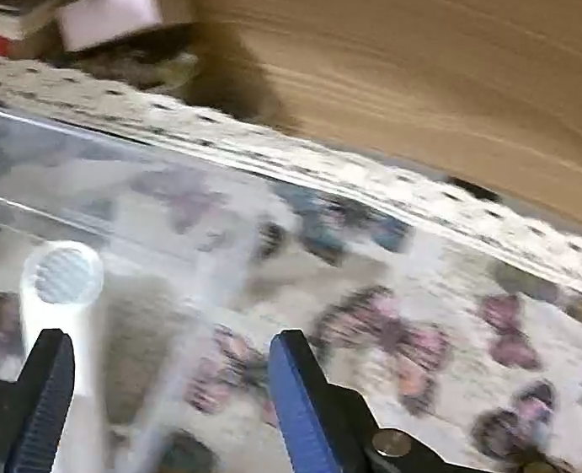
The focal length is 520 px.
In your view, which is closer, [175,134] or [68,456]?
[68,456]

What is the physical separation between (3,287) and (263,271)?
141mm

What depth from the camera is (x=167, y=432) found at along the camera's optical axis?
0.21m

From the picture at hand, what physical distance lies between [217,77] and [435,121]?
0.567 feet

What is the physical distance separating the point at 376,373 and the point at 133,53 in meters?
0.25

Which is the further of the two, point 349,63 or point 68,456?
point 349,63

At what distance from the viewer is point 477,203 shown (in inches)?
12.72

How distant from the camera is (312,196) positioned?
32.0cm

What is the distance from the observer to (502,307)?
0.978 feet

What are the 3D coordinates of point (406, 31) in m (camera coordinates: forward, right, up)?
(0.340, 0.086, 0.140)

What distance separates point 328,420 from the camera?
3.56 inches

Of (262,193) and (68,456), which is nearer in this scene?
(68,456)

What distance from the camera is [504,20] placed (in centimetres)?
31.4

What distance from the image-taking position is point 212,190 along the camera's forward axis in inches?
12.03

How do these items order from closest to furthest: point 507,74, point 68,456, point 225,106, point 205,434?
point 68,456
point 205,434
point 507,74
point 225,106

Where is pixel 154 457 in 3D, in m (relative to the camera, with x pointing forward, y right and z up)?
(0.205, -0.055, -0.096)

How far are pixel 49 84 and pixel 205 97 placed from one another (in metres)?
0.12

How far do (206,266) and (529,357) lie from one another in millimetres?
195

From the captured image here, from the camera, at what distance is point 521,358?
0.28 meters

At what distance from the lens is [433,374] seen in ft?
0.86

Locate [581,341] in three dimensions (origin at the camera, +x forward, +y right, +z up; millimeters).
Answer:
(289, 188, -65)

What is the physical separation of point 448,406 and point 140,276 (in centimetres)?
17.6

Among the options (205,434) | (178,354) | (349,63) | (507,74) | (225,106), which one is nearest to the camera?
(205,434)
